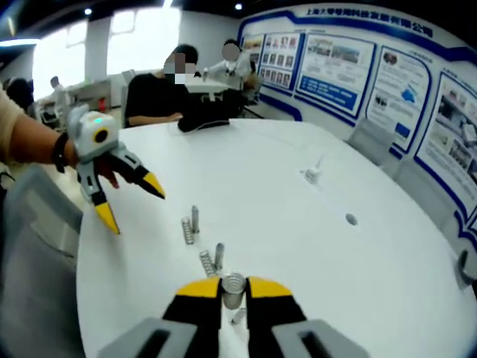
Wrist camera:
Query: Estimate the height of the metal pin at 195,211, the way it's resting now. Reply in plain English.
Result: It's 55 mm tall.
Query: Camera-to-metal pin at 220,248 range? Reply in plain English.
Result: Approximately 229 mm.
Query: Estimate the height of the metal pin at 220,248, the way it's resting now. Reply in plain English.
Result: I'd say 58 mm.
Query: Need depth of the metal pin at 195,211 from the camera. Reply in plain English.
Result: I'd estimate 279 mm.
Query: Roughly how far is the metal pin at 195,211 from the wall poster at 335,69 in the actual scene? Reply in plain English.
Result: It's about 2558 mm.
